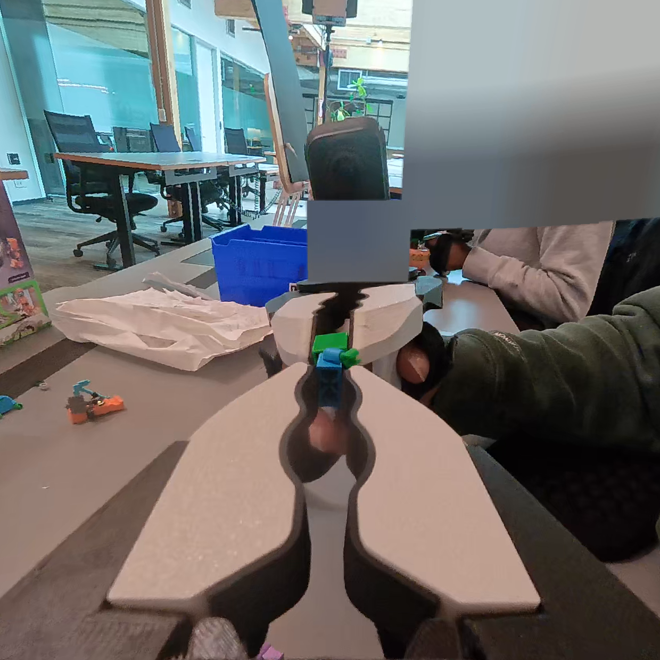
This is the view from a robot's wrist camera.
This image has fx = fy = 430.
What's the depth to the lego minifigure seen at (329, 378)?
About 13.6cm
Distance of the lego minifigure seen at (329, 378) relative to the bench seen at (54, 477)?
About 28.3cm
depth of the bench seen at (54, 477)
About 30.5cm
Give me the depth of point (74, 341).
About 52.9cm
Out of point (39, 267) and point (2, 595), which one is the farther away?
Point (39, 267)
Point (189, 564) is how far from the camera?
About 6.2cm
